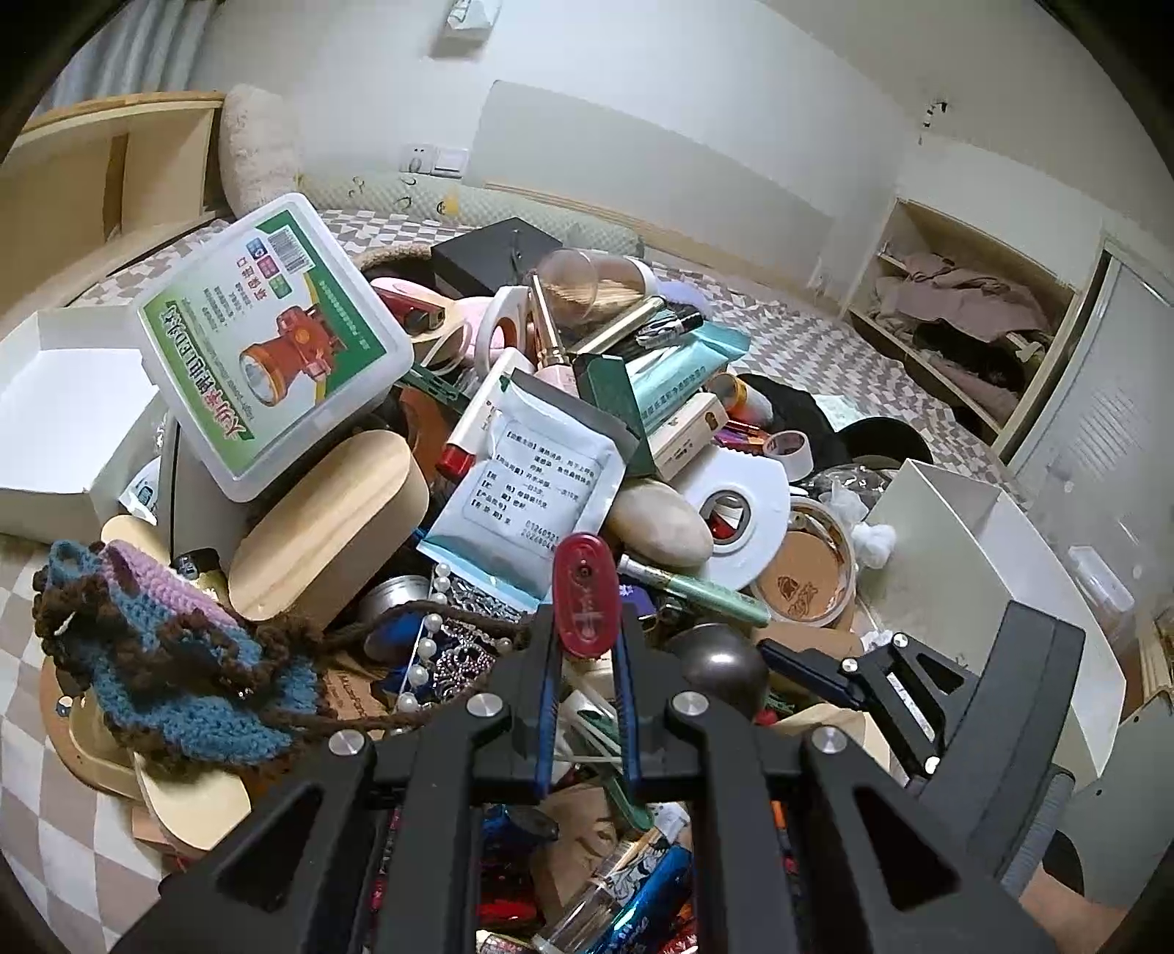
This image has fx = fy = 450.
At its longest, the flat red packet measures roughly 1.1 in.
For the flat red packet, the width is 0.6 in.
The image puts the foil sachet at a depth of 7.6 in.
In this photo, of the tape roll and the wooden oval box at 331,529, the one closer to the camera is the wooden oval box.
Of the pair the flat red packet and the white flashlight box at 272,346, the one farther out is the white flashlight box.
